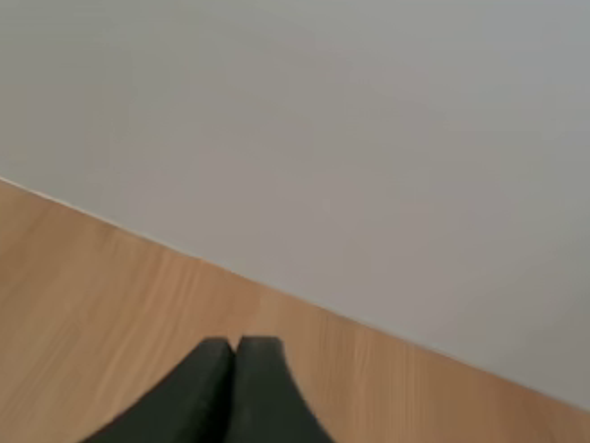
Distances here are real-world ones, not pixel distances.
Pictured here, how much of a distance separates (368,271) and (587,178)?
179mm

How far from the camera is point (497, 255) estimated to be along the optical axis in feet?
1.757

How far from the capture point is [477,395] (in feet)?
1.837

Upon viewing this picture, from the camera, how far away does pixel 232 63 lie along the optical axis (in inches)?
19.00

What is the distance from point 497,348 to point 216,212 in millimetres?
258

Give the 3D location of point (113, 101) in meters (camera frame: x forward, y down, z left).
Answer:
(0.508, -0.088, 0.132)

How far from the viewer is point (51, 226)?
53.1cm

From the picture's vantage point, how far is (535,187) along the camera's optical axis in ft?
1.652

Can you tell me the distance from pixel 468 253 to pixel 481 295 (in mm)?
41

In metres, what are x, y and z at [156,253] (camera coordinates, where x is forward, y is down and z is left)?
(0.552, 0.025, 0.108)

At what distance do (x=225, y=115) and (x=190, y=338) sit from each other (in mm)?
159

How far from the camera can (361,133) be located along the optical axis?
1.632ft

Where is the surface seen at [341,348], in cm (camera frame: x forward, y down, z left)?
(54.2, 9.8, -3.6)

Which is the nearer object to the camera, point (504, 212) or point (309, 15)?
point (309, 15)

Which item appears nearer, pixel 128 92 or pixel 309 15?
pixel 309 15

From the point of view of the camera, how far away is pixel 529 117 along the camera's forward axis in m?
0.478

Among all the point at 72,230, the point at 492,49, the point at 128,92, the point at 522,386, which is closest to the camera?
the point at 492,49

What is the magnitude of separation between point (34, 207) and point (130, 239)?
0.249 feet

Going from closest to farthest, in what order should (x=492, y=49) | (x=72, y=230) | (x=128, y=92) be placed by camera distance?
(x=492, y=49), (x=128, y=92), (x=72, y=230)

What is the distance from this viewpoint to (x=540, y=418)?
22.26 inches

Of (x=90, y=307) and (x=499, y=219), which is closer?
(x=90, y=307)

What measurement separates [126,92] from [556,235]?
33.8 cm

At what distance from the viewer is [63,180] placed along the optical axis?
21.54 inches
